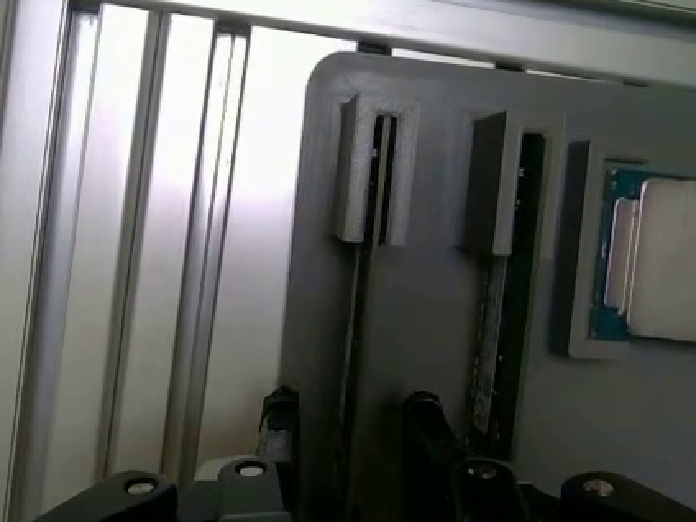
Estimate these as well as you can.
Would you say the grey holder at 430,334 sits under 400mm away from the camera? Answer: Yes
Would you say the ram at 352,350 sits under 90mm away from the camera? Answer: No
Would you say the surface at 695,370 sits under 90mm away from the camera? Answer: No
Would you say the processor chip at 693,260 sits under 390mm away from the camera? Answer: Yes
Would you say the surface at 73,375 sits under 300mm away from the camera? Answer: Yes
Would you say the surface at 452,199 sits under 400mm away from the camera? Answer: Yes
